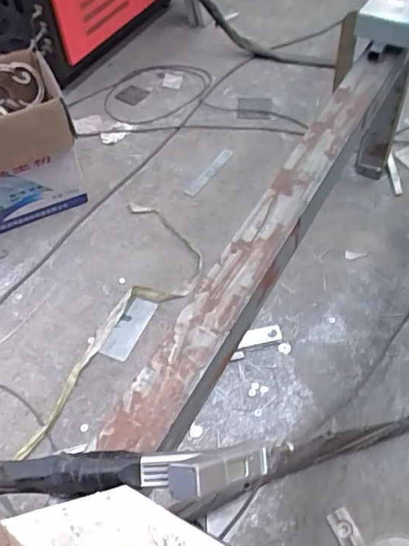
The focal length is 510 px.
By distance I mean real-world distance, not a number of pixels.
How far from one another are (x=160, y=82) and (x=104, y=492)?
188.4 centimetres

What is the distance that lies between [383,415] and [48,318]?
0.857 meters

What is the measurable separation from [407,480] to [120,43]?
6.104 feet

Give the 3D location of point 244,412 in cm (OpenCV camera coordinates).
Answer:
(9.1, 32.0, 116.8)

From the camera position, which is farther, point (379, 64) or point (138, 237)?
point (138, 237)

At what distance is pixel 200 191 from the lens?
163.3cm

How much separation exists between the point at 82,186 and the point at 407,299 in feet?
3.287

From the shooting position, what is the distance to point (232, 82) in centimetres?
196.4

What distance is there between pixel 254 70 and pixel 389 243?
0.957 meters

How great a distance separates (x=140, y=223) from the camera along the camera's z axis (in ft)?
5.134

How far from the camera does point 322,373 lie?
1.211m

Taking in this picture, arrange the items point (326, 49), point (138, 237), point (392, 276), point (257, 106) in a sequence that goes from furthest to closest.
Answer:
point (326, 49), point (257, 106), point (138, 237), point (392, 276)

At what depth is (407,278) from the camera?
1380 mm

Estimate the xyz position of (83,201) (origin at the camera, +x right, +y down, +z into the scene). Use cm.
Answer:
(-38.0, -22.5, 161.0)

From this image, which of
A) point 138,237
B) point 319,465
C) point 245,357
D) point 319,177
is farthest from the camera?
point 138,237

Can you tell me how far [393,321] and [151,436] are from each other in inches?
34.23

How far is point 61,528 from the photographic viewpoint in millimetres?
485

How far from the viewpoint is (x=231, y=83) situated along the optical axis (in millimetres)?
1958

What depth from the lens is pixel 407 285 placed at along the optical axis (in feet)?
4.483

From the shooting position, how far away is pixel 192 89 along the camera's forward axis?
2005mm

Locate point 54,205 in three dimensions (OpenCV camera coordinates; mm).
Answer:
(-461, -208, 1570)

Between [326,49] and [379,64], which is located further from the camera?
[326,49]

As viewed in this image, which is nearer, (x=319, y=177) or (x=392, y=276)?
(x=319, y=177)
